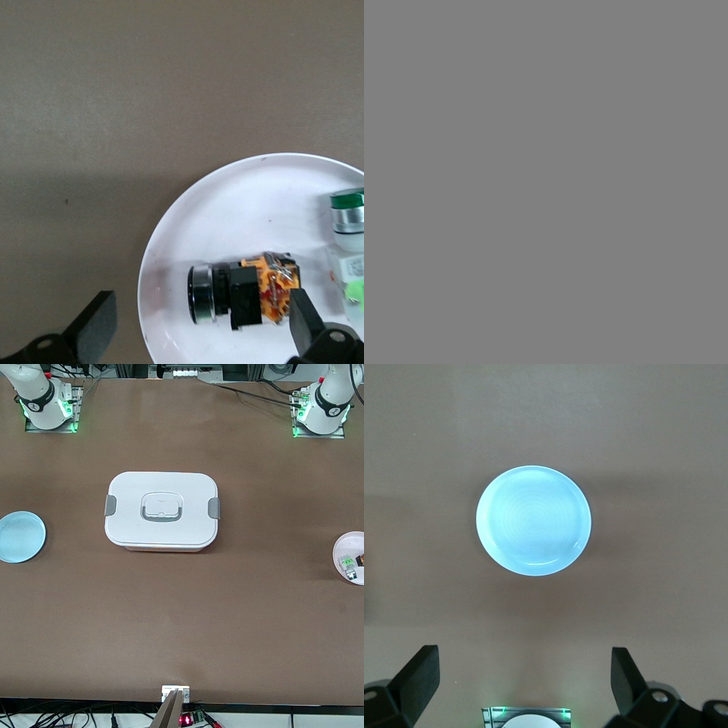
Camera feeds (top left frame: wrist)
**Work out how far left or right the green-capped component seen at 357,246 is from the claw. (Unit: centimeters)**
right: 8.8 centimeters

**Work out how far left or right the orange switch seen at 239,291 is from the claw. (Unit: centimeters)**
right: 2.0 centimeters

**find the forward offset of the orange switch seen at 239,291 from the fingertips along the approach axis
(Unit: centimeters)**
about 0.7 centimeters

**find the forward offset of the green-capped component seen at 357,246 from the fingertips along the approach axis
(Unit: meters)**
about 0.007 meters

